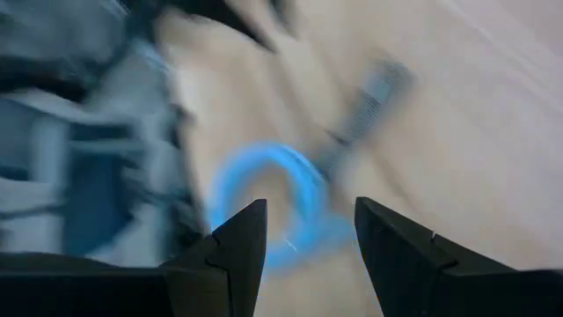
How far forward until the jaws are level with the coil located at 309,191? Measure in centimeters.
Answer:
14.2
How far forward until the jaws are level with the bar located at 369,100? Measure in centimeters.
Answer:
16.8
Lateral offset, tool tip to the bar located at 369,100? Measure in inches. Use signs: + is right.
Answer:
2.7
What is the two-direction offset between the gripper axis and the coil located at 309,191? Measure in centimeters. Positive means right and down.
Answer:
(1.3, 6.4)
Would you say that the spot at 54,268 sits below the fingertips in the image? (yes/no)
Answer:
Yes
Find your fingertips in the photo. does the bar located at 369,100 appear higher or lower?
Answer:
Higher
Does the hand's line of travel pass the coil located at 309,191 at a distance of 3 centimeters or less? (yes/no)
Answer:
No
